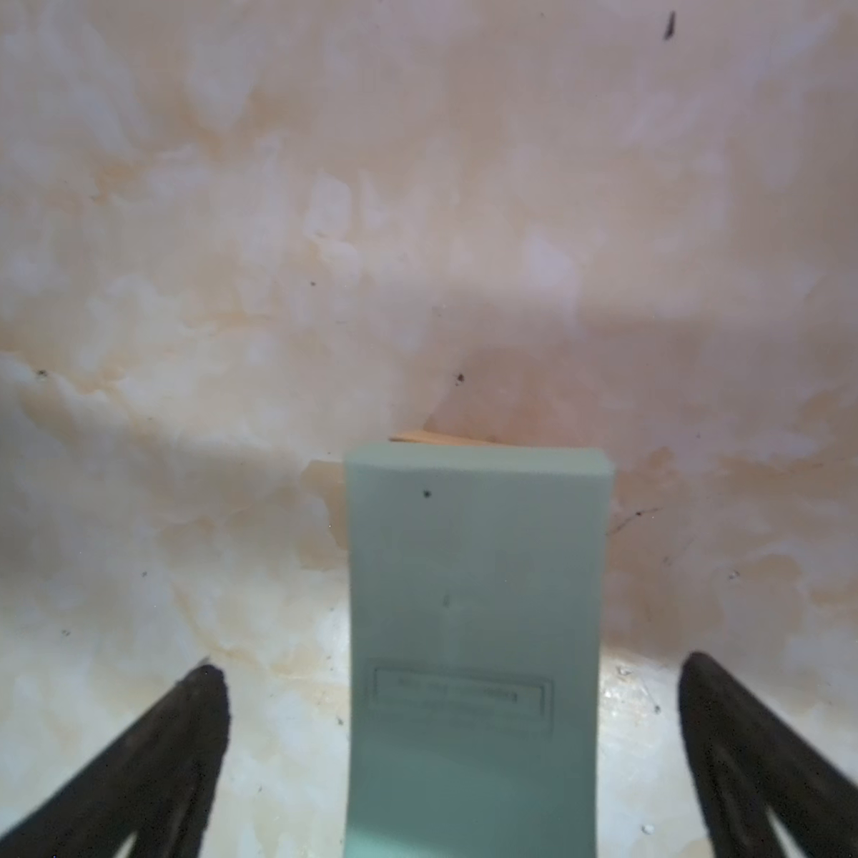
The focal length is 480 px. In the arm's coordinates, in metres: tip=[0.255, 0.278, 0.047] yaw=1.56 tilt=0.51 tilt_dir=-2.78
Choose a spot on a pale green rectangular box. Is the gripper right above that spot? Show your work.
Pale green rectangular box: at (476, 580)
Going straight down, the gripper lands at: (457, 686)
Error right in the picture ≈ 0.004 m
Error up in the picture ≈ 0.021 m
Picture right, in the arm's axes = (cos(yaw), sin(yaw)) = (cos(1.56), sin(1.56)) = (0.011, 1.000)
Picture up, in the arm's axes = (-sin(yaw), cos(yaw)) = (-1.000, 0.011)
Move = error right × picture right + error up × picture up = 0.004 × (0.011, 1.000) + 0.021 × (-1.000, 0.011) = (-0.021, 0.004) m
Target = tip + move = (0.255, 0.278) + (-0.021, 0.004) = (0.234, 0.282) m
Length of the move = √((-0.021)² + 0.004²) = 0.021 m
Lined up (within 0.02 m)? 0.021 ≥ 0.02, so no
